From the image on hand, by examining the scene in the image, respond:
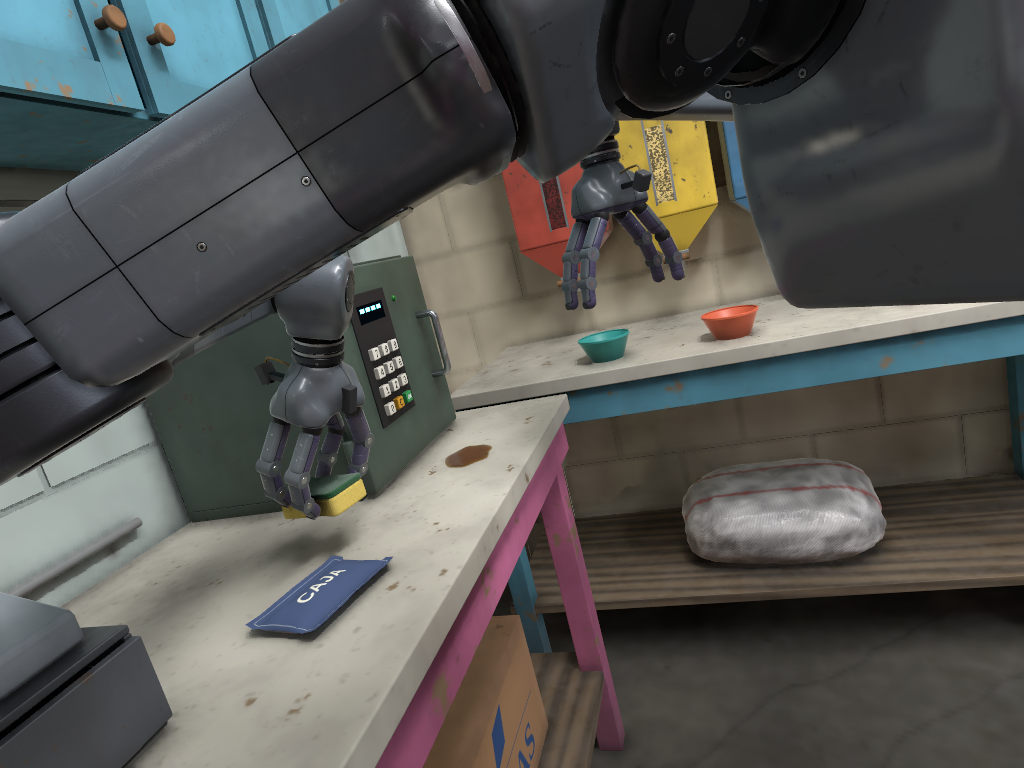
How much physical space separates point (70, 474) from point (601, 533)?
4.935ft

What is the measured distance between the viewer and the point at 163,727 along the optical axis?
1.782 feet

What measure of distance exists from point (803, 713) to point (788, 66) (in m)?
1.528

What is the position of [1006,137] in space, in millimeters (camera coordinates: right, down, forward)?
(217, -108, 277)

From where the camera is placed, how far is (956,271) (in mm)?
332

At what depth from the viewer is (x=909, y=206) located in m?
0.324

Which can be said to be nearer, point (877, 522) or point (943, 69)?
point (943, 69)

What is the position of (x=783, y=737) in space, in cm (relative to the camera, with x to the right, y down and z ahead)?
(60.1, 78.3, 139.2)

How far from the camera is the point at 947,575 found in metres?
1.446

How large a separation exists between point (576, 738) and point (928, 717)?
778 millimetres

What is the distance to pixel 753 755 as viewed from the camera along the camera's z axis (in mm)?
1366

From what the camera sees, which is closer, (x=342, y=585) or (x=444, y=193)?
(x=342, y=585)

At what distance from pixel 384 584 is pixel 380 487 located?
0.302 m

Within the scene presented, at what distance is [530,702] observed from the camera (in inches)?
47.92

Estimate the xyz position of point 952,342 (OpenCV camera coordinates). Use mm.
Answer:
(895, -84, 1277)

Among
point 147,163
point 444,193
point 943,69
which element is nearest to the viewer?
point 147,163

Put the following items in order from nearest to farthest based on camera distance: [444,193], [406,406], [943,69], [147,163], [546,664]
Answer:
1. [147,163]
2. [943,69]
3. [406,406]
4. [546,664]
5. [444,193]

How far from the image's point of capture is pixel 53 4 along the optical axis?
725 millimetres

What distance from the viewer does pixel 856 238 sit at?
359mm

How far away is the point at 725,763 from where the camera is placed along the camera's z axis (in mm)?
1364

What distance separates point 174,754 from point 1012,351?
4.982 ft

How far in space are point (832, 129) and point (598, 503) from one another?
1.957 m

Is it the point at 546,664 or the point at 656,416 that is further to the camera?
the point at 656,416
